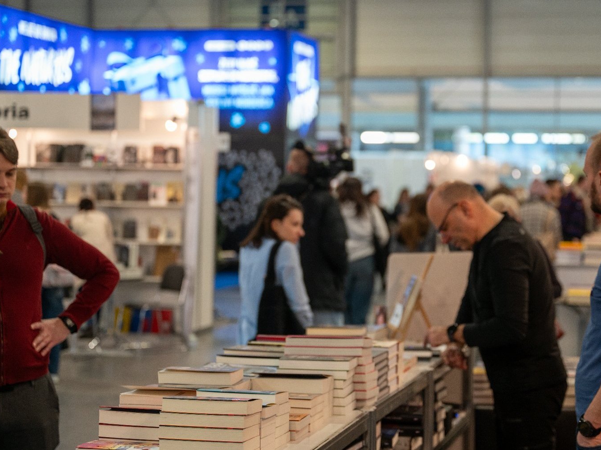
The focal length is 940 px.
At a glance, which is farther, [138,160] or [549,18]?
[549,18]

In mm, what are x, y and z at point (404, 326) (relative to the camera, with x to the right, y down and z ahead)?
(488, 477, 4387)

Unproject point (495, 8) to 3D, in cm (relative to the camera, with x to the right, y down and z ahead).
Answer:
(395, -439, 1893)

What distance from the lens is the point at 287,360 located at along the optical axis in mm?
2901

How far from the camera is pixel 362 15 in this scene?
767 inches

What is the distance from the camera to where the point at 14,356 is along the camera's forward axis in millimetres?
2717

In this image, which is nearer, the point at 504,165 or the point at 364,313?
the point at 364,313

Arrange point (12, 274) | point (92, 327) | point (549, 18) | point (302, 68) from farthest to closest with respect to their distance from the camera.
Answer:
point (549, 18), point (302, 68), point (92, 327), point (12, 274)

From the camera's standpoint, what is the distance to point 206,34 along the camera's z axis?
1500 centimetres

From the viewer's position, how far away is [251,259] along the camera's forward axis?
16.4 feet

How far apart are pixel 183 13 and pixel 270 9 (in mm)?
1883

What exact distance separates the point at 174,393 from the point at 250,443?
0.34m

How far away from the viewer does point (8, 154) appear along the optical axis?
2728 mm

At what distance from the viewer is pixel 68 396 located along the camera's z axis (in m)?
7.11

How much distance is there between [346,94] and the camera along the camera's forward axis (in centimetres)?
1976

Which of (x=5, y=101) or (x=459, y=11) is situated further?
(x=459, y=11)

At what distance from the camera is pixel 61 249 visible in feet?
9.73

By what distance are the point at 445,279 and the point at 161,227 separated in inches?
237

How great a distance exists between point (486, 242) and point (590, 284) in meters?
5.20

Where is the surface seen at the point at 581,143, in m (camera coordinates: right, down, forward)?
(6.06, -1.76, 20.07)

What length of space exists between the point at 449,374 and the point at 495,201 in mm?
2168

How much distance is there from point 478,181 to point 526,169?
335 cm

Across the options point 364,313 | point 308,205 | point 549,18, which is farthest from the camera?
point 549,18
